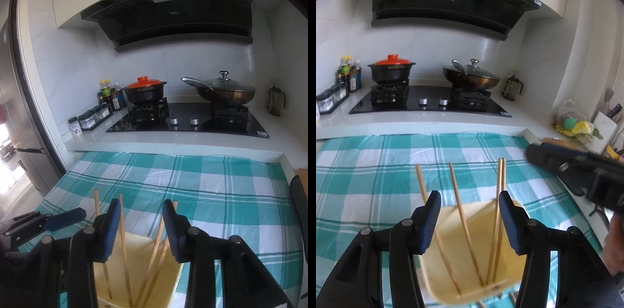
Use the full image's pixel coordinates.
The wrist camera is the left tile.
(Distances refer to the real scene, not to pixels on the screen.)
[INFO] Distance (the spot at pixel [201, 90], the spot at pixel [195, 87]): 58 millimetres
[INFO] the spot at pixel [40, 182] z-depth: 1161 millimetres
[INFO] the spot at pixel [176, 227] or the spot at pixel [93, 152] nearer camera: the spot at pixel [176, 227]
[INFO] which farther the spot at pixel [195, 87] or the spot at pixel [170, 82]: the spot at pixel [170, 82]
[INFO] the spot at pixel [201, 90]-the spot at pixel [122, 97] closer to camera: the spot at pixel [201, 90]
